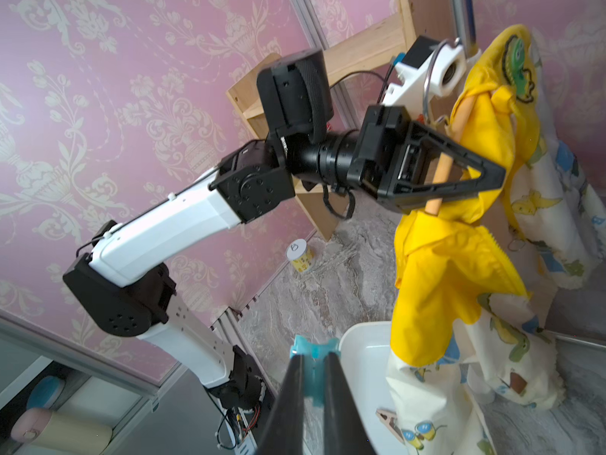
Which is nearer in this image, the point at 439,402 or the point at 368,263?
the point at 439,402

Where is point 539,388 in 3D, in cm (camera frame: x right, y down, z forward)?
(26.5, 16.8, 28.0)

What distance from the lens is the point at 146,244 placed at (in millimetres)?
299

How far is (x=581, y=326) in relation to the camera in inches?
15.17

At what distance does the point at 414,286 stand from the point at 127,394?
0.946 meters

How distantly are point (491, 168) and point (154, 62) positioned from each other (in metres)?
0.706

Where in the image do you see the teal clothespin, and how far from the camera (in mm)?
(314, 351), 93 mm

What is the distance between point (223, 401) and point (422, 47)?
1.986 feet

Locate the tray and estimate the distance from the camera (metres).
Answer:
(364, 345), 0.519 metres

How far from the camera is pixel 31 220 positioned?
1.826 ft

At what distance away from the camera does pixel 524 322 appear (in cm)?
28.0

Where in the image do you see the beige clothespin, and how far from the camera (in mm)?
[388, 419], 435 mm

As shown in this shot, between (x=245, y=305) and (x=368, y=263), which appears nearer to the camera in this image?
(x=368, y=263)

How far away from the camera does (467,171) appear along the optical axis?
208 millimetres

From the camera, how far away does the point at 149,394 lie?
2.530 feet

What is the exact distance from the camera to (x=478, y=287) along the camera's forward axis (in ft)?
0.751

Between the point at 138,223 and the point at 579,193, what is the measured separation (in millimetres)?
517

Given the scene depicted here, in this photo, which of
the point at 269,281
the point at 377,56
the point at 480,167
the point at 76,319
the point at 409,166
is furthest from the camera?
the point at 269,281

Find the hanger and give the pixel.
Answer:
[443,165]

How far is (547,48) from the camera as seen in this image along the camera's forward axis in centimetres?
42.6

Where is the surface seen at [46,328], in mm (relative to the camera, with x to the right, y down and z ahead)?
(-601, 220, 620)
